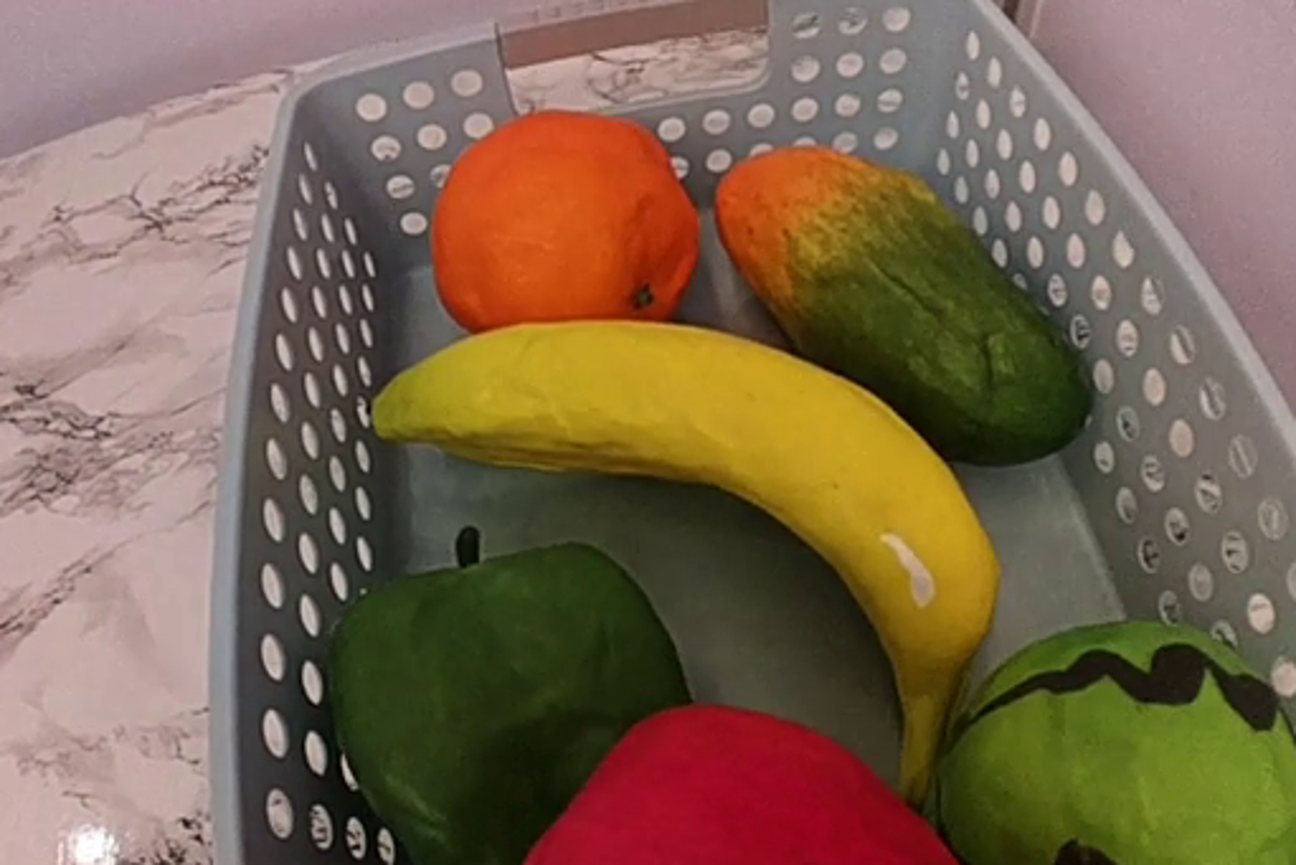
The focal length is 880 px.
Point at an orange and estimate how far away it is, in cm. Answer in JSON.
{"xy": [564, 219], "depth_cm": 20.7}
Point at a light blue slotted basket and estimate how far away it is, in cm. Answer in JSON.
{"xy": [1190, 511], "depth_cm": 17.6}
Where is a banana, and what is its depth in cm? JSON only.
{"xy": [665, 402], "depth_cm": 17.6}
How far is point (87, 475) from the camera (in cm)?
26.5
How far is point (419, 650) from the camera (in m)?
0.150
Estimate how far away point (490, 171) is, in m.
0.214
